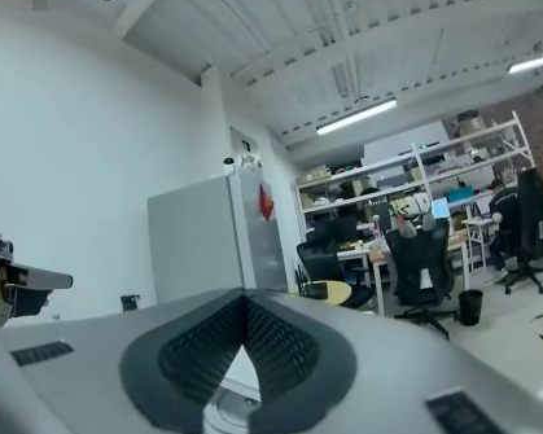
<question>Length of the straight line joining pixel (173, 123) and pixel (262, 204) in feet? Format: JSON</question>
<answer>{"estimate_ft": 3.3}</answer>
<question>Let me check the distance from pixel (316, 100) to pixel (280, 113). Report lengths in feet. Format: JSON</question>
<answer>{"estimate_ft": 1.9}</answer>
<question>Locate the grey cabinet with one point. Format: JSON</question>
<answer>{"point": [193, 240]}</answer>
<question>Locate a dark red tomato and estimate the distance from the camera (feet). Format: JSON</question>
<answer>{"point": null, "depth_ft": null}</answer>
